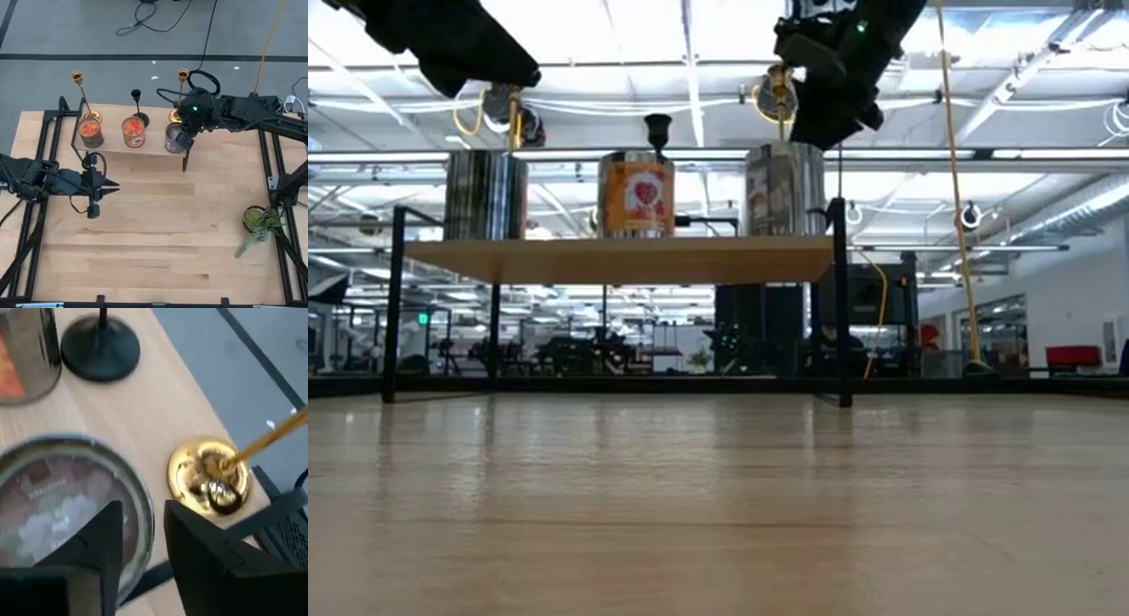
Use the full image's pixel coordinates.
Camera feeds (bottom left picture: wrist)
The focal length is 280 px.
The sideways and vertical offset from the gripper's axis to the brown candle near 38,525 is 6.4 cm to the left and 5.2 cm down.
Laterally, the gold holder near 209,479 lies away from the gripper tips by 5.7 cm to the right.
The gold holder near 209,479 appears at a camera distance of 19.8 cm.
The forward offset of the brown candle near 38,525 from the gripper's fingertips along the approach axis is 6.6 cm.
